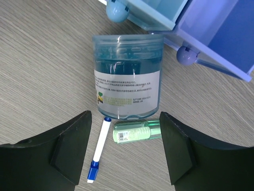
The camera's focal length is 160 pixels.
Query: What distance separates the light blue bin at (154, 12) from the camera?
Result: Somewhere near 10.0 cm.
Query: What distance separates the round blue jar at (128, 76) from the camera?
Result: Somewhere near 11.8 cm.
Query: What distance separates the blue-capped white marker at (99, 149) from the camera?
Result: Somewhere near 21.3 cm.
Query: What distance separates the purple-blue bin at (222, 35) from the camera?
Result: Somewhere near 16.0 cm.
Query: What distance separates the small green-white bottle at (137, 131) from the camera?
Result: Somewhere near 20.2 cm.
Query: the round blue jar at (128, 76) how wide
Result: 5.8 cm, roughly.
